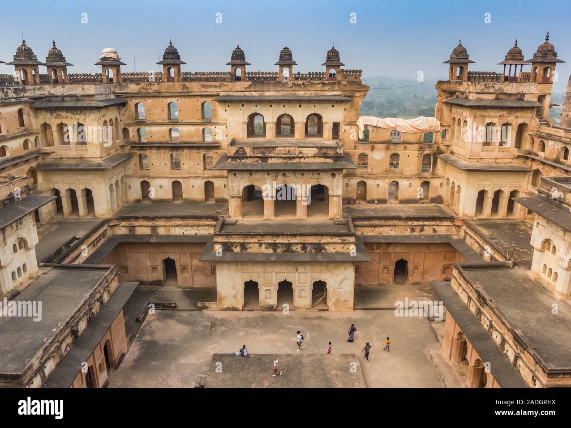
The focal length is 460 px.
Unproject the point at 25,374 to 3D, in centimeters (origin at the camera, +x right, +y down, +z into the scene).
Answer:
(-791, 488, 1390)

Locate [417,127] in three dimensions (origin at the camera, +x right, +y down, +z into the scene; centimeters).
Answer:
(973, -638, 3360)

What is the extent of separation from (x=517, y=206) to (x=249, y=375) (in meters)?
20.3

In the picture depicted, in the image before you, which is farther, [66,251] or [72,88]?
[72,88]

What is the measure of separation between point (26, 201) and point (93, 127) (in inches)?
402

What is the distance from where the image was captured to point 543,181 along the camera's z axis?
788 inches

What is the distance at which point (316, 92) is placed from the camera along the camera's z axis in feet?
99.1

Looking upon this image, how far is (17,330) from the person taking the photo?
16649 mm

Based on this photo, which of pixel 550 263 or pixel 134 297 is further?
pixel 134 297

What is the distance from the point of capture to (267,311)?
2653 cm

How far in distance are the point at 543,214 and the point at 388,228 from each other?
36.6ft

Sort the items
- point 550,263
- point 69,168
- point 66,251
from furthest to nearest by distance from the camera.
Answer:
point 69,168
point 66,251
point 550,263

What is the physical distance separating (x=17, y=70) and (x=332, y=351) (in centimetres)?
2769

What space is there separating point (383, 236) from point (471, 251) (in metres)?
5.30

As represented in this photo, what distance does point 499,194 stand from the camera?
30.7 metres

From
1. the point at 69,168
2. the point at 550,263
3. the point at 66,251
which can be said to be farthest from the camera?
the point at 69,168

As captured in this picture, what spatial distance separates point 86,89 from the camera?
29.4m

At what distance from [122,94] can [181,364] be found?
20.1 m

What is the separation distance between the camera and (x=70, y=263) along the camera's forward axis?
2429 cm

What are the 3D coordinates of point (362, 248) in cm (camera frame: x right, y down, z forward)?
(445, 202, 2654)

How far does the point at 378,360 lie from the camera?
72.6 feet

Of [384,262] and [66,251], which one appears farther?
[384,262]

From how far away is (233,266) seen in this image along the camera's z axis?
2579 centimetres
